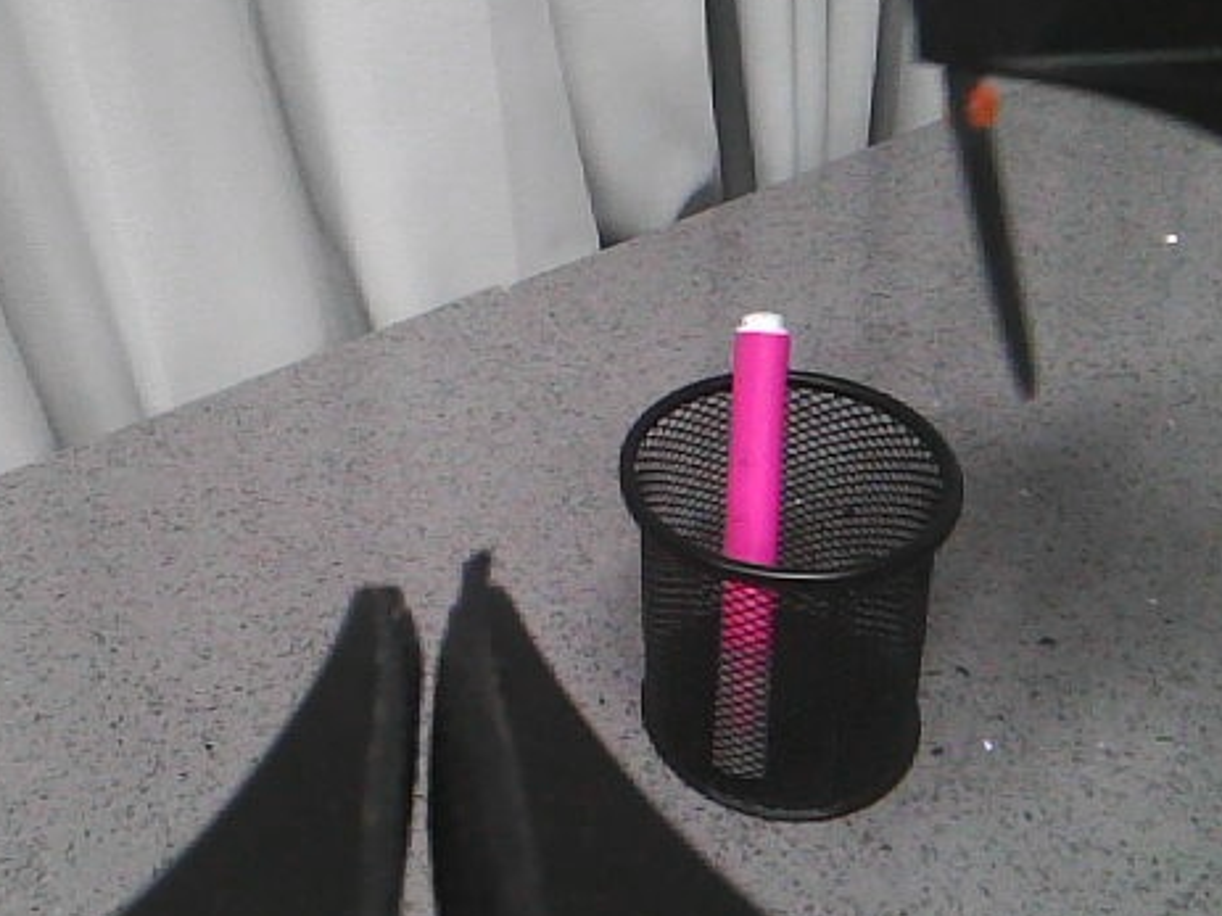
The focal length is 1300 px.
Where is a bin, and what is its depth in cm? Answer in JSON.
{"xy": [793, 589], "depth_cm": 31.7}
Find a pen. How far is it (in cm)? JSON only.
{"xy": [750, 521], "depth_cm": 34.6}
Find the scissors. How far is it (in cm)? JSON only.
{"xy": [956, 22], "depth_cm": 25.9}
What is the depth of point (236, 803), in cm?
7.7
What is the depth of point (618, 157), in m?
0.687
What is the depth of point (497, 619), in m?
0.103
